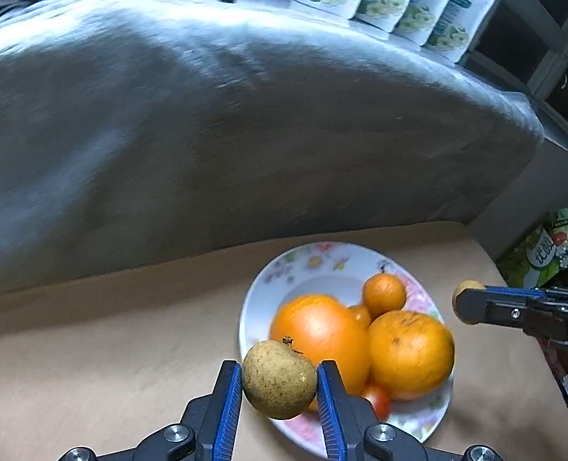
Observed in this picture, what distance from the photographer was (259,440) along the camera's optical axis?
0.172m

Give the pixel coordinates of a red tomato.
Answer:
[376, 400]

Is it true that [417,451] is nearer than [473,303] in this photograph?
Yes

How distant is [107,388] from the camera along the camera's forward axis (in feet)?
0.545

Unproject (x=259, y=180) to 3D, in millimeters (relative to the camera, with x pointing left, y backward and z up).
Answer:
(15, -196, 30)

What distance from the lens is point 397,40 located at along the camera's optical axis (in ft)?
1.002

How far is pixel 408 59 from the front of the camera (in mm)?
183

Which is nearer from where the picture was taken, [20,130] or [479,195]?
[20,130]

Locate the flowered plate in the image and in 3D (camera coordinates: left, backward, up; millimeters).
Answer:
(329,259), at (-35, -251, -21)

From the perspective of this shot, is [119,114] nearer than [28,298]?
Yes

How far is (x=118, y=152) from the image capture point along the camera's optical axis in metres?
0.138

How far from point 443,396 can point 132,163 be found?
245mm

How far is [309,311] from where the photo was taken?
18.1cm

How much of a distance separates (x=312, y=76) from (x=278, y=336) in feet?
0.470

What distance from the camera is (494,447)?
0.204m

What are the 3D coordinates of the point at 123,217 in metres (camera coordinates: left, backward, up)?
(0.085, -0.163, 0.010)

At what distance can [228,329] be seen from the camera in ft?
0.711

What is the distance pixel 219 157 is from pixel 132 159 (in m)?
0.045

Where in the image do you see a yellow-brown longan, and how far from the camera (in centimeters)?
(278, 378), 10.0 centimeters

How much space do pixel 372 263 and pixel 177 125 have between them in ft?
0.599
